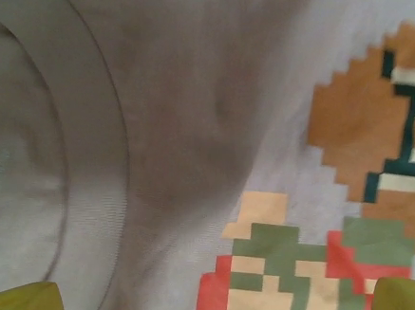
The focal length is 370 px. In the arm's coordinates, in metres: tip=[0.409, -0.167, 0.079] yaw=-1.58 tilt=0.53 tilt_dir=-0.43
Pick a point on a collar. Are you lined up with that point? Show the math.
Collar: at (94, 172)
Where the gripper would land: (183, 250)
Offset right in the picture ≈ -0.034 m
Offset up in the picture ≈ 0.033 m
Picture right, in the arm's axes = (cos(yaw), sin(yaw)) = (cos(-1.58), sin(-1.58)) = (-0.009, -1.000)
Picture up, in the arm's axes = (-sin(yaw), cos(yaw)) = (1.000, -0.009)
Move = offset right × picture right + offset up × picture up = -0.034 × (-0.009, -1.000) + 0.033 × (1.000, -0.009) = (0.033, 0.034) m
New position = tip + move = (0.409, -0.167) + (0.033, 0.034) = (0.442, -0.133) m
Length of the move = √(0.033² + 0.034²) = 0.047 m
Lined up (within 0.02 m)? 0.047 ≥ 0.02, so no
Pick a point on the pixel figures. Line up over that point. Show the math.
Pixel figures: at (350, 247)
Where the gripper would land: (183, 250)
Offset right in the picture ≈ 0.076 m
Offset up in the picture ≈ -0.003 m
Picture right, in the arm's axes = (cos(yaw), sin(yaw)) = (cos(-1.58), sin(-1.58)) = (-0.009, -1.000)
Picture up, in the arm's axes = (-sin(yaw), cos(yaw)) = (1.000, -0.009)
Move = offset right × picture right + offset up × picture up = 0.076 × (-0.009, -1.000) + (-0.003) × (1.000, -0.009) = (-0.004, -0.076) m
New position = tip + move = (0.409, -0.167) + (-0.004, -0.076) = (0.405, -0.243) m
Length of the move = √((-0.004)² + (-0.076)²) = 0.076 m
Lined up before the move (within 0.02 m)? 0.076 ≥ 0.02, so no
